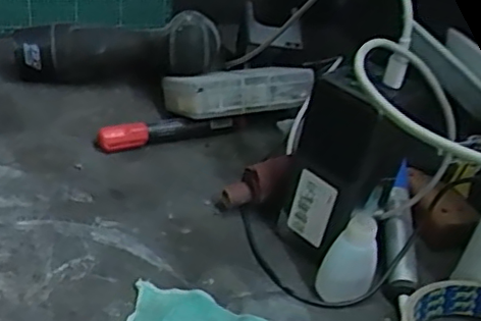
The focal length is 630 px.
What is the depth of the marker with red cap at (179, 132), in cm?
53.8
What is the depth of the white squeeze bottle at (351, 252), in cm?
39.3
